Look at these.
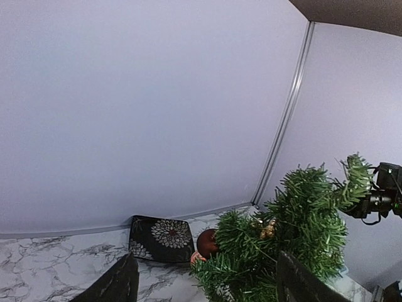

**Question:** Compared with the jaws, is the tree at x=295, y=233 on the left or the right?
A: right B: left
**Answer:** A

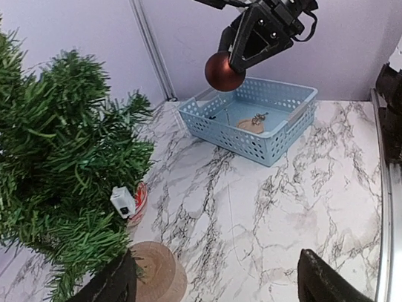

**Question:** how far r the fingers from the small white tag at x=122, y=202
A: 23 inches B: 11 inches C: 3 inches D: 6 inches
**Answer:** D

